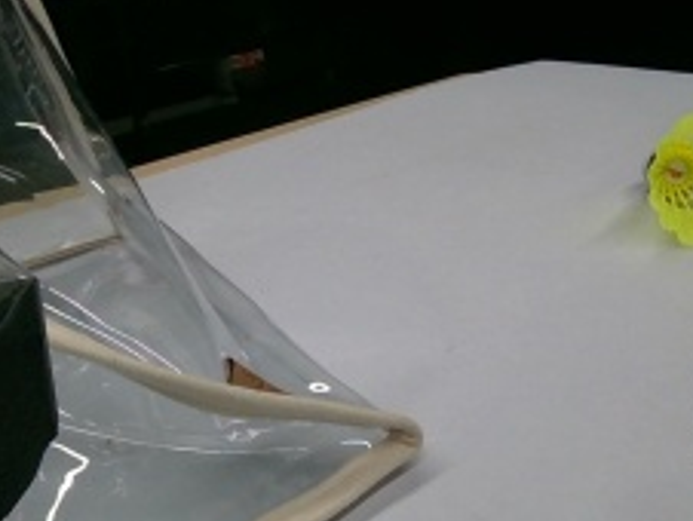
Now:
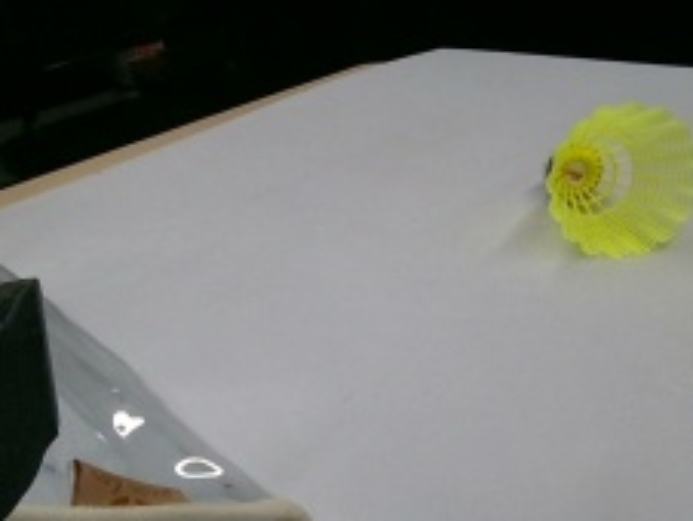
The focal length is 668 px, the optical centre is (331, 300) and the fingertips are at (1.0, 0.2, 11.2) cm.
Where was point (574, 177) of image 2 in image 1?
[674, 175]
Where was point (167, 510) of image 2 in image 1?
[305, 401]
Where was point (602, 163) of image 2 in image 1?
out of view
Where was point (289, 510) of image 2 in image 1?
[403, 420]
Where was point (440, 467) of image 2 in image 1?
[536, 408]
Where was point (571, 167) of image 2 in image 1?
[672, 165]
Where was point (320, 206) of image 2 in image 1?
[424, 192]
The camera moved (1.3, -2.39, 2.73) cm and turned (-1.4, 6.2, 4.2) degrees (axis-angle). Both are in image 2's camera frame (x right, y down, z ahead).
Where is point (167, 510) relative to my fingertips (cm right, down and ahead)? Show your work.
Same point in image 1: (305, 401)
Lens distortion: small
Corrected for the turn = (305, 401) rotated by (1.4, -6.2, -4.2) degrees = (239, 390)
Shift in y = 390 - 510 = -120 px
Pixels from centre = 390 - 300 = 90 px
Depth = (focal length × move down - pixels from centre × move ahead) / shift = (668 × (-2.39) - 90 × 2.73) / (-120) = (-1596.52 - 245.7) / (-120) = -1842.22 / (-120) = 15.4 cm
Right of the camera = (x - centre x) × depth / focal length = (167 - 331) × 15.4 / 668 = -3.8 cm
Down from the camera = (y - centre y) × depth / focal length = (510 - 300) × 15.4 / 668 = 4.8 cm
Offset = (right, down, depth) - fingertips = (-3.8, 4.8, 15.4) - (1.0, 0.2, 11.2) = (-4.8, 4.6, 4.2) cm
Between the fingers? no
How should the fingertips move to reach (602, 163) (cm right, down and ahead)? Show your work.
Same point in image 1: out of view, so can't triangulate
Depth ≈ 29.4 cm
Right of the camera = (x - centre x) × depth / focal length = (602 - 331) × 29.4 / 668 = 11.9 cm
Down from the camera = (y - centre y) × depth / focal length = (163 - 300) × 29.4 / 668 = -6.0 cm
Offset = (right, down, depth) - fingertips = (11.9, -6.0, 29.4) - (1.0, 0.2, 11.2) = (10.9, -6.2, 18.2) cm
Between the fingers? no
